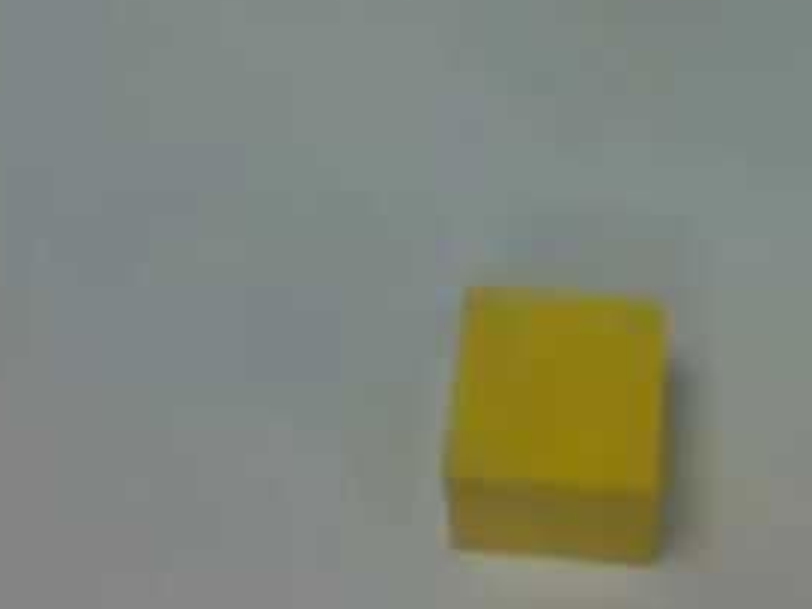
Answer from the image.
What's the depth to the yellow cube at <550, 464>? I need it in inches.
~12.2 in

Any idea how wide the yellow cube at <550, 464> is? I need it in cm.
~3.6 cm

